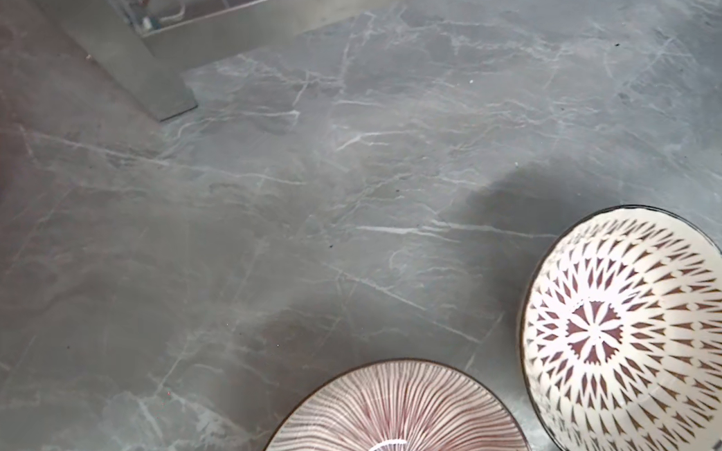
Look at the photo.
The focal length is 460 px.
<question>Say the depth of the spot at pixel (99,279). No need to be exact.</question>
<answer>approximately 0.25m</answer>
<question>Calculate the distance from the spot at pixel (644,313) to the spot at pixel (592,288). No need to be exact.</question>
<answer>approximately 0.03m</answer>
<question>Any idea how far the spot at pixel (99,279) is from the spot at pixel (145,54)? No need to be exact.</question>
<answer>approximately 0.10m</answer>
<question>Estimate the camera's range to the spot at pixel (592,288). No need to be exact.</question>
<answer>approximately 0.23m</answer>
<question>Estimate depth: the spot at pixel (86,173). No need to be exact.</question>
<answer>approximately 0.26m</answer>
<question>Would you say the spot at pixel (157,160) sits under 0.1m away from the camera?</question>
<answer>no</answer>
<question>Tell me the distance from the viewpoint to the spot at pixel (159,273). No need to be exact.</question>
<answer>approximately 0.25m</answer>
